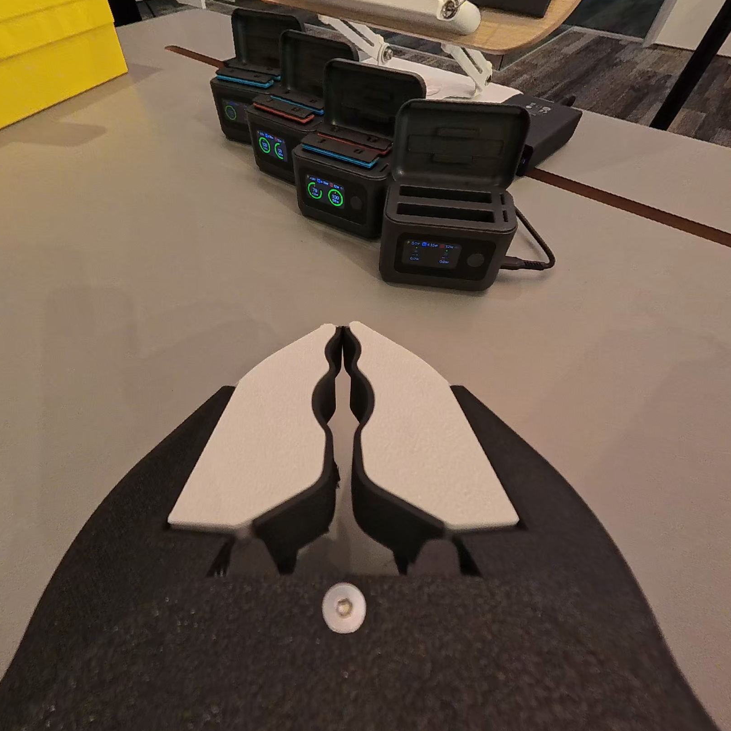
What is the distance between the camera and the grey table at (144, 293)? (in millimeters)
About 233 mm.

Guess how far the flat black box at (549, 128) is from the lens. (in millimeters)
330 mm or so.

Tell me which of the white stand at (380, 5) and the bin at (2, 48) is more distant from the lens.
The more distant is the bin.

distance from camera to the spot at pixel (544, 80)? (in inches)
89.7 in or so.

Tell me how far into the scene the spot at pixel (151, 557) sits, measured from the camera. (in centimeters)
Roughly 5.8 cm from the viewpoint.

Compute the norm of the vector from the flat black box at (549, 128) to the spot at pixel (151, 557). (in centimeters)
Roughly 41.4 cm in a straight line.

